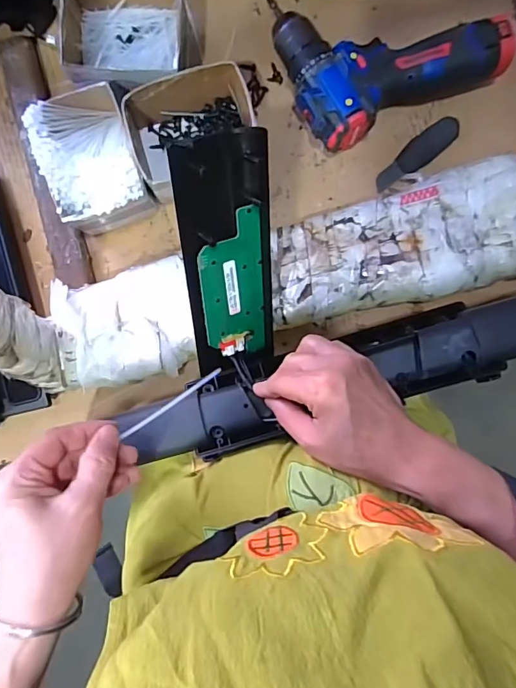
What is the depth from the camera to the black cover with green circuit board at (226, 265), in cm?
35.9
